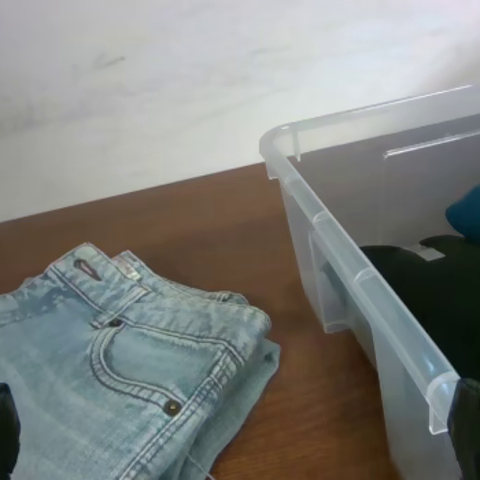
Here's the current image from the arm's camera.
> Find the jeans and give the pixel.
148,375
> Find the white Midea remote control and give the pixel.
Not visible.
